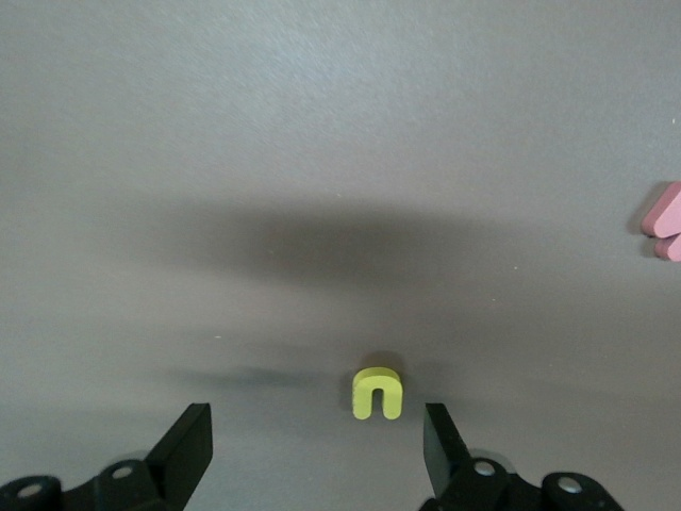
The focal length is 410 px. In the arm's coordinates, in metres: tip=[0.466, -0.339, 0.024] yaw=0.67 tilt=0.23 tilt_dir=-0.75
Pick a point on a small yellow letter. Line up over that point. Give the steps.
Small yellow letter: at (372, 378)
Where the gripper would land: (319, 368)
Gap right in the image ~ 0.025 m
Gap up in the image ~ -0.002 m
Image right, in the arm's axes = (cos(yaw), sin(yaw)) = (cos(0.67), sin(0.67)) = (0.784, 0.621)
Image up, in the arm's axes = (-sin(yaw), cos(yaw)) = (-0.621, 0.784)
Move = gap right * image right + gap up * image up = 0.025 * (0.784, 0.621) + (-0.002) * (-0.621, 0.784) = (0.021, 0.014) m
Goal = tip + move = (0.466, -0.339) + (0.021, 0.014) = (0.487, -0.325) m
Distance to move = sqrt(0.021**2 + 0.014**2) = 0.025 m
Lined up to begin with (within 0.02 m)? 0.025 >= 0.02, so no
